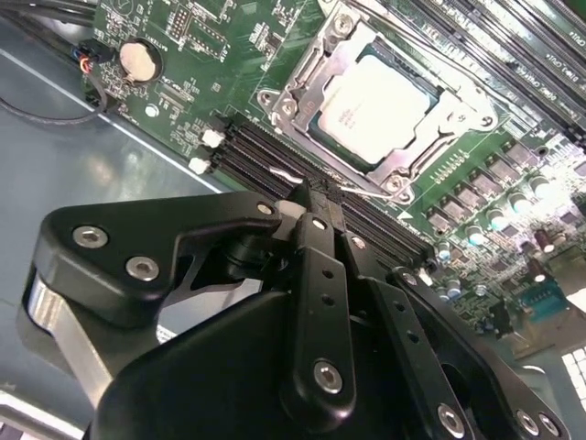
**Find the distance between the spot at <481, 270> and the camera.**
223 millimeters

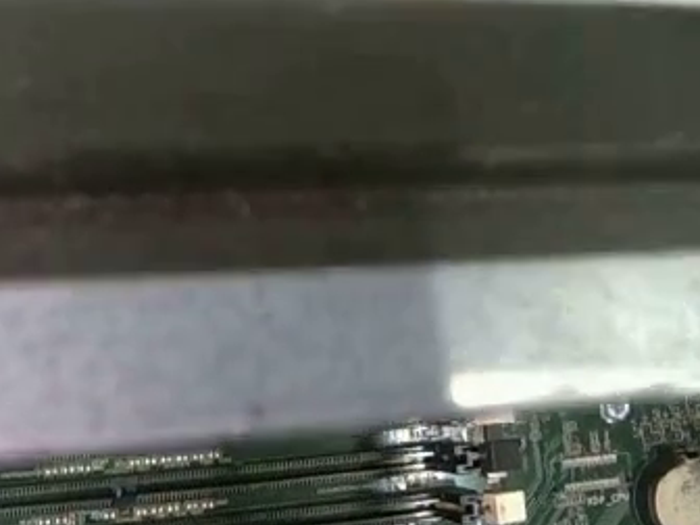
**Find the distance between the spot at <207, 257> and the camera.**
33 millimeters

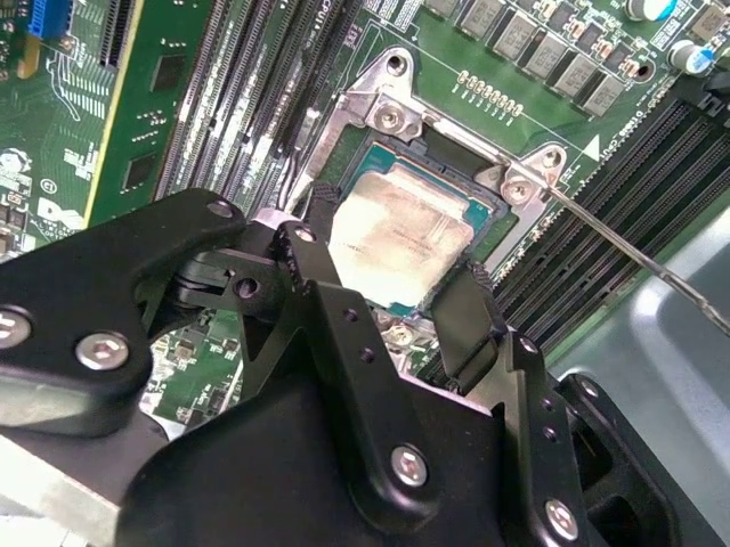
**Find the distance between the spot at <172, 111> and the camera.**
126 millimeters

